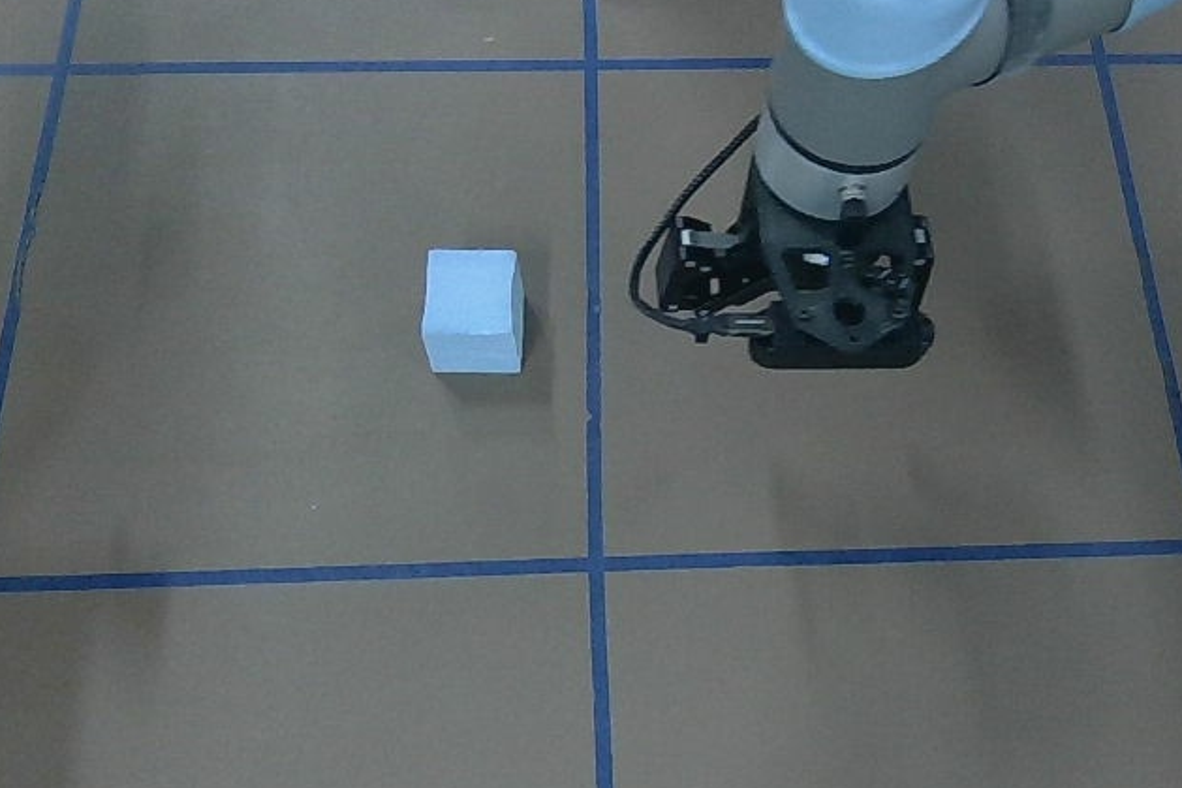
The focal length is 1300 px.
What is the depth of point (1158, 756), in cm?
80.3
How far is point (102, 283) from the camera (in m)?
0.903
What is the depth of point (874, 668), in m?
0.812
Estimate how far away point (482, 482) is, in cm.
85.1
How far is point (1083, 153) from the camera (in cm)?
98.9
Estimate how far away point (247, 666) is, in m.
0.798
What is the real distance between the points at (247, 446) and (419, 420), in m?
0.113
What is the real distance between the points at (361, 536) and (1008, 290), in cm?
48.1
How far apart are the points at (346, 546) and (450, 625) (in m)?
0.087
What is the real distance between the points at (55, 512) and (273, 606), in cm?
16.0
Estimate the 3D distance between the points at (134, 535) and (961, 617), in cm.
53.1
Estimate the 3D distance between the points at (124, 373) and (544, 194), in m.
0.314
